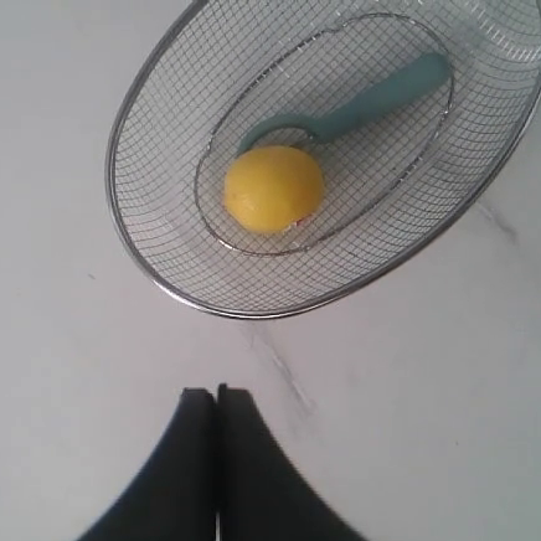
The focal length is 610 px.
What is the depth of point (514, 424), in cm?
39.7
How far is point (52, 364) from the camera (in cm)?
45.1
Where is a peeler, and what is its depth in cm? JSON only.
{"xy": [370, 106], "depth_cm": 41.8}
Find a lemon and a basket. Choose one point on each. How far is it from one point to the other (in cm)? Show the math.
Lemon: pixel (274, 187), depth: about 38.8 cm
Basket: pixel (138, 235), depth: about 41.5 cm
Difference in the image plane: about 9.4 cm
Depth difference = 41.5 - 38.8 = 2.7 cm
Straight-line distance = sqrt(difference in the image plane^2 + depth difference^2) = sqrt(9.4^2 + 2.7^2) = 9.8 cm
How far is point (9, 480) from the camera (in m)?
0.441
